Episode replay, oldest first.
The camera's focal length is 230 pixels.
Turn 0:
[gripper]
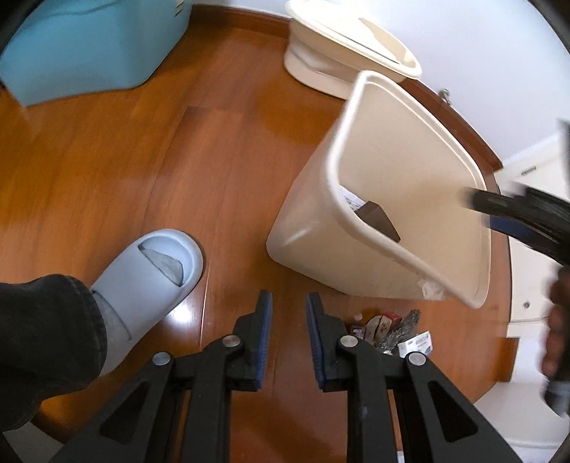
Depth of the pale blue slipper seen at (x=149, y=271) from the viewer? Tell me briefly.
The depth is 28.6 centimetres.

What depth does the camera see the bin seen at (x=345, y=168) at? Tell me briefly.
Roughly 34.1 centimetres from the viewpoint.

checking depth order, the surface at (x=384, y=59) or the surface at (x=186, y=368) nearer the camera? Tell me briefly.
Looks like the surface at (x=186, y=368).

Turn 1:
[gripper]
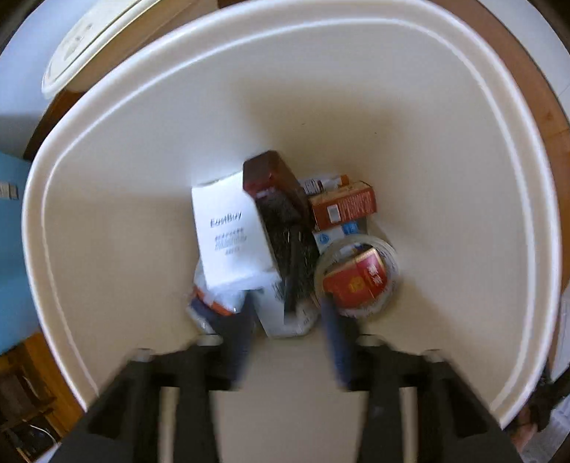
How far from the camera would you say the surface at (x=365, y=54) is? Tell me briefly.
About 9.1 centimetres from the camera.

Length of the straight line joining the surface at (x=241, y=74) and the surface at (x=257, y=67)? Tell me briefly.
Looks like 0.9 centimetres.

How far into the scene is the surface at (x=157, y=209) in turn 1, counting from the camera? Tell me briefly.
Looks like 16.8 centimetres.

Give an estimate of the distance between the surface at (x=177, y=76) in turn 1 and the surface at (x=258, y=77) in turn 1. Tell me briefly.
Close to 4.1 centimetres.

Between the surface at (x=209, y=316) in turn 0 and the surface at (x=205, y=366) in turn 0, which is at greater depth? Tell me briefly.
The surface at (x=209, y=316) in turn 0, by depth.

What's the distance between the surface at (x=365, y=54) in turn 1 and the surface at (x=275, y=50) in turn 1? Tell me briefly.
Just about 5.0 centimetres.

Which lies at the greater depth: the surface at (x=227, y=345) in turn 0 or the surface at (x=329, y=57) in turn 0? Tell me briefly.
The surface at (x=329, y=57) in turn 0, it's more distant.

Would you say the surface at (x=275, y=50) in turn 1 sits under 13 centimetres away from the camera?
yes

